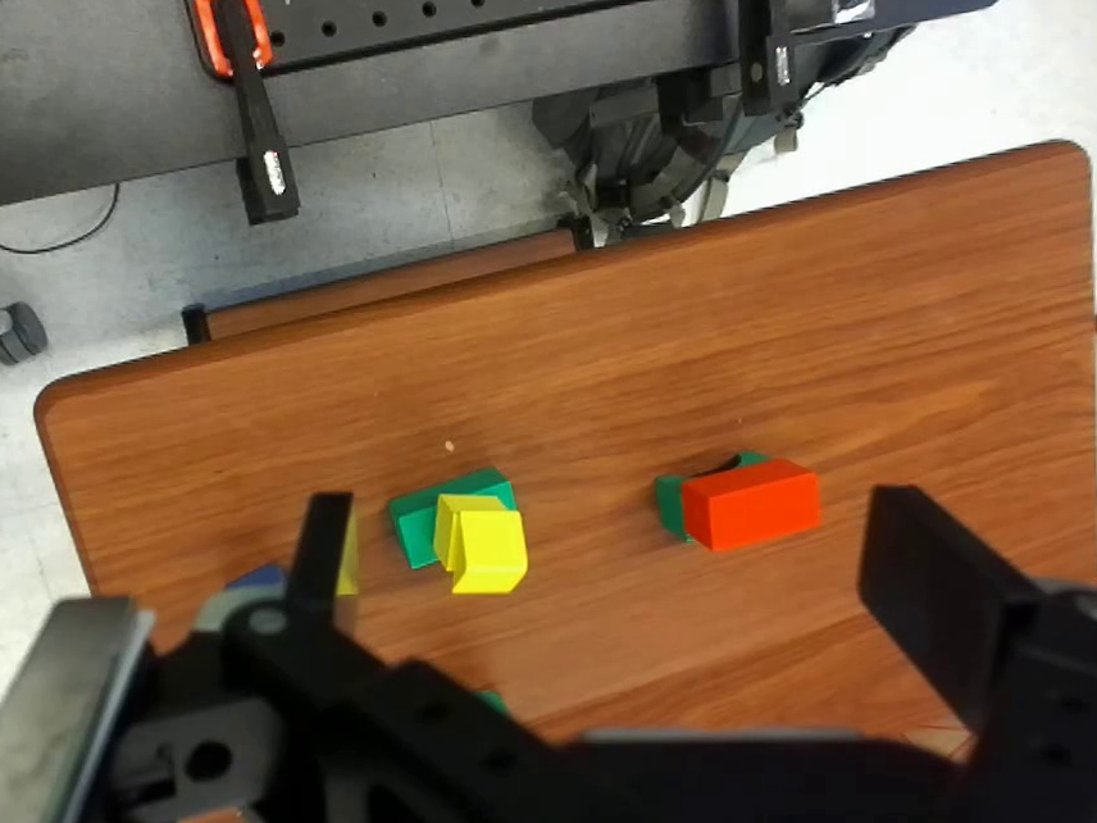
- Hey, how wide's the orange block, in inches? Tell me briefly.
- My estimate is 1.6 inches.
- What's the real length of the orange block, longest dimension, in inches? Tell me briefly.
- 2.8 inches end to end.
